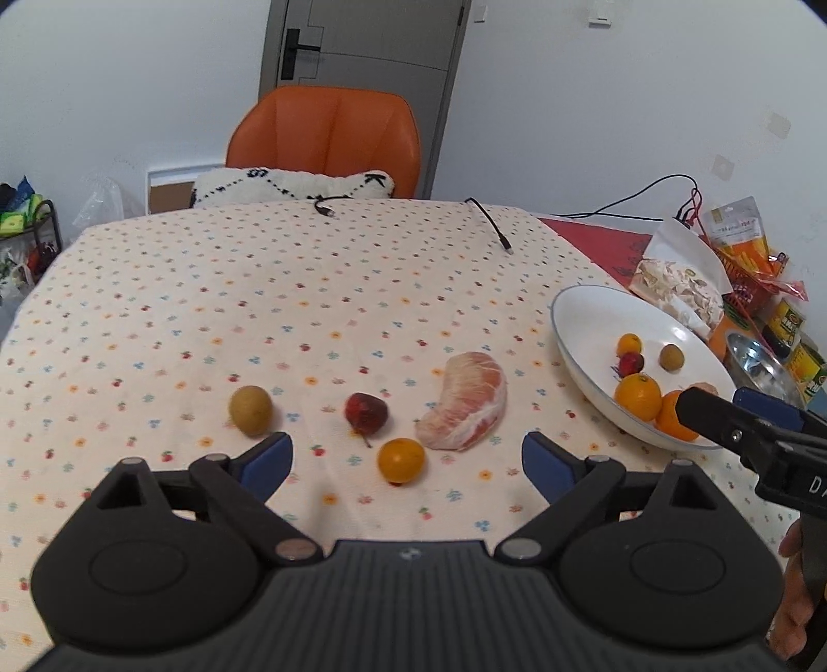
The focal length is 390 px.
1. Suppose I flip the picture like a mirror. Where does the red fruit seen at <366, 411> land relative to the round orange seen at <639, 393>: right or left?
Right
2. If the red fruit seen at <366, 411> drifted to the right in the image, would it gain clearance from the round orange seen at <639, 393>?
No
